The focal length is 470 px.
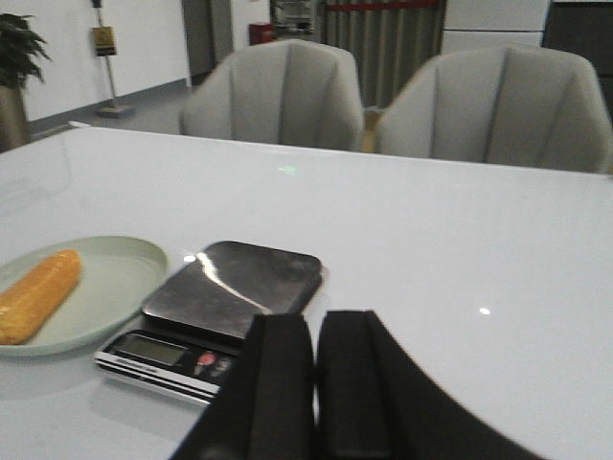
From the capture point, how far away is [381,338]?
103mm

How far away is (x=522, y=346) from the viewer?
42.9 centimetres

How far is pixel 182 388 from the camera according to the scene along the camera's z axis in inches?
14.37

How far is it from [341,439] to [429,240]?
0.549m

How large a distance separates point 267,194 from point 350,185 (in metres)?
0.136

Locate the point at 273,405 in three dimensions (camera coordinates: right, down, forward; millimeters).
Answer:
(-5, 33, 84)

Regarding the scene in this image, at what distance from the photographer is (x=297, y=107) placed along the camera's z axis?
48.59 inches

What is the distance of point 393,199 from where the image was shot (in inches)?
28.23

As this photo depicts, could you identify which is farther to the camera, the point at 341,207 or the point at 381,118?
the point at 381,118

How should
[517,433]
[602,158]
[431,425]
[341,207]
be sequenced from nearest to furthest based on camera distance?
[431,425]
[517,433]
[341,207]
[602,158]

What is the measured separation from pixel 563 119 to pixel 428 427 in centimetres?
106.8

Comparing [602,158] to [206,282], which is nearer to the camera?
[206,282]

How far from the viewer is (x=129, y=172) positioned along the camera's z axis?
85.7 cm

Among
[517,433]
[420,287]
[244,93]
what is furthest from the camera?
[244,93]

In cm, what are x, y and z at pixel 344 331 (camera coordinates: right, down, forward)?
(0.9, 2.6, 10.8)

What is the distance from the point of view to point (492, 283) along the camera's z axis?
1.693 ft

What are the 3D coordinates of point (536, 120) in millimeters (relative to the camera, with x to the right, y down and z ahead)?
(501, -212, 1022)

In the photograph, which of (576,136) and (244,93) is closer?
(576,136)

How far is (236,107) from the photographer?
1262mm

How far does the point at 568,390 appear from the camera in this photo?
1.255 feet

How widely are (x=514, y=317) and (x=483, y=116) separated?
740 millimetres

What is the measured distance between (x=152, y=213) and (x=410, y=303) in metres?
0.410

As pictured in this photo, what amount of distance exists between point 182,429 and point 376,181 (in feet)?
1.724
